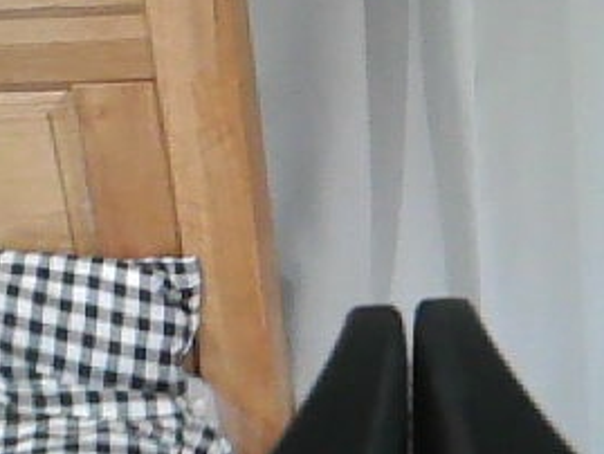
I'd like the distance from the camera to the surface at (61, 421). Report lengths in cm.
78.0
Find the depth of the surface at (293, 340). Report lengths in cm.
96.0
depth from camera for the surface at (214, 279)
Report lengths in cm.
85.4
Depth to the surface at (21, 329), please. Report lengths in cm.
83.1
